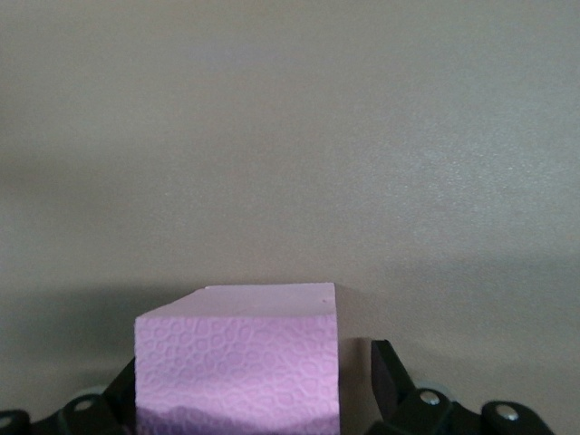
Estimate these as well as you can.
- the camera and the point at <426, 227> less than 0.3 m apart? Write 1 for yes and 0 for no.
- 1
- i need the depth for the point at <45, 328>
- 0.175 m or so.
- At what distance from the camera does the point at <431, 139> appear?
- 0.163 m, roughly.
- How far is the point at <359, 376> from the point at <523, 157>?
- Estimated: 0.125 m.
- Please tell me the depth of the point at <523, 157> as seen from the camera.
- It's roughly 0.158 m from the lens.
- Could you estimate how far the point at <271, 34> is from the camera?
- Somewhere near 0.174 m.
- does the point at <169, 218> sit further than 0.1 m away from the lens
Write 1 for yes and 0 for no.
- 1
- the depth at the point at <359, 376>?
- It's 0.159 m away.
